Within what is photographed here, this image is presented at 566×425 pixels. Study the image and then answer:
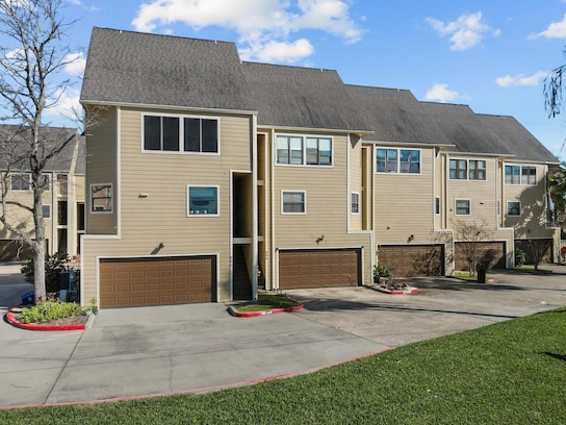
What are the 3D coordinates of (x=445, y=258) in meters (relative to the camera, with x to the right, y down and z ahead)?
(10.20, 2.90, 28.01)

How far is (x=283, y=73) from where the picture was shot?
26.3 m

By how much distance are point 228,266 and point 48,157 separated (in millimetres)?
8189

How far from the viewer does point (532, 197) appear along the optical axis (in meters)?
35.0

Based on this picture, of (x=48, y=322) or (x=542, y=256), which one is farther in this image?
(x=542, y=256)

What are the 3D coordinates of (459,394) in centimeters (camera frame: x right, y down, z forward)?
(285, 293, 722)

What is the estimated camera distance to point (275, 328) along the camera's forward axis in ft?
46.4

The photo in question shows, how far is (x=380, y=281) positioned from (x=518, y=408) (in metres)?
17.7

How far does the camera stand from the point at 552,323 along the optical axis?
1186 cm

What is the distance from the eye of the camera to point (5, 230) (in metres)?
37.1

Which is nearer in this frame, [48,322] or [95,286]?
[48,322]

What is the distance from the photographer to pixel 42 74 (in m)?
16.7

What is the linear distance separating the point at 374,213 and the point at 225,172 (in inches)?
421

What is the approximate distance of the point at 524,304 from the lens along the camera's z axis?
17.7 meters

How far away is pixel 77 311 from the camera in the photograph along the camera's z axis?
15894 millimetres

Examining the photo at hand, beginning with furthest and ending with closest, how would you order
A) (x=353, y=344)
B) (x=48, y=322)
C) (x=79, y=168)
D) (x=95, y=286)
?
(x=79, y=168)
(x=95, y=286)
(x=48, y=322)
(x=353, y=344)

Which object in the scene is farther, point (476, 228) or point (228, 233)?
point (476, 228)

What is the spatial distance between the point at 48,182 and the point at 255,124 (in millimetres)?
8649

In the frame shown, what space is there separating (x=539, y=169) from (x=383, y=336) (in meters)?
29.4

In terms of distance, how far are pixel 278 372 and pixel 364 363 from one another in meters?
1.84

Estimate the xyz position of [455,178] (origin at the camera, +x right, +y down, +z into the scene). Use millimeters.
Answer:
(11884, -2336, 30872)

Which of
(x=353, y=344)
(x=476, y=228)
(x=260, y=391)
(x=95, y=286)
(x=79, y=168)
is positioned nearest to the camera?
(x=260, y=391)

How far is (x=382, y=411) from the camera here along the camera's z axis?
6686 mm
